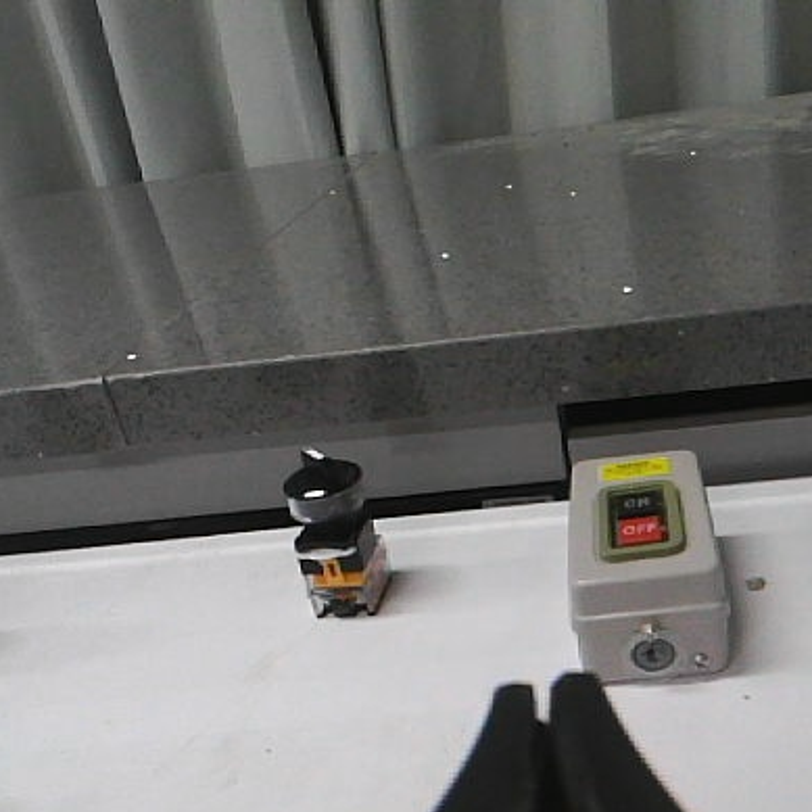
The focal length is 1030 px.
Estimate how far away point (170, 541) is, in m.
0.553
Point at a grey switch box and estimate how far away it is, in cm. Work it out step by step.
Position in the image: (643, 558)
Edges: (569, 575), (719, 560)
Size in the image = sqrt((719 - 569)^2 + (575 - 560)^2) = 151 px
True size ≈ 5.5 cm
Distance = focal length * true size / size in the image = 1030 * 5.5 / 151 = 37.5 cm
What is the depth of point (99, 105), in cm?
108.0
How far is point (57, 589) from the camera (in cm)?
52.7
